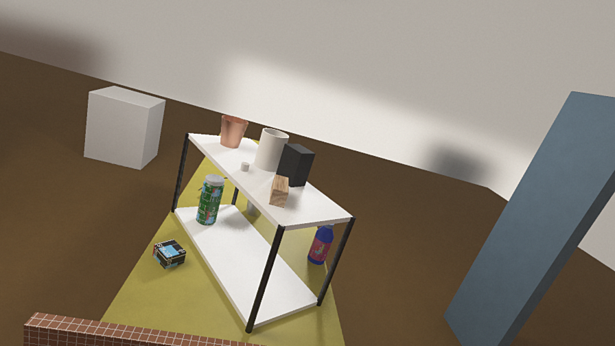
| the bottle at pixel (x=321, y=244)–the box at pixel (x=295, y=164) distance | 31.1cm |
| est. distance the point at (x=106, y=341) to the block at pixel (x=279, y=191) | 36.8cm |
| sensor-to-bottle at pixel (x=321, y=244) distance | 96.5cm |
